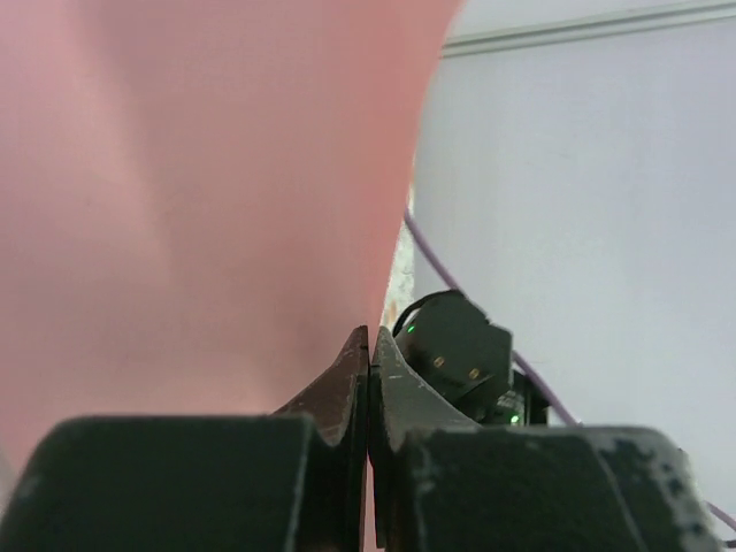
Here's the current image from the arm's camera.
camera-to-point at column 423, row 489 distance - 3 cm
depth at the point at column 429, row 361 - 25 cm
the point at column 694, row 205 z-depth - 78 cm
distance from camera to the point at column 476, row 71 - 86 cm
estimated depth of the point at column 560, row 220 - 85 cm
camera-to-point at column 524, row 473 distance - 3 cm
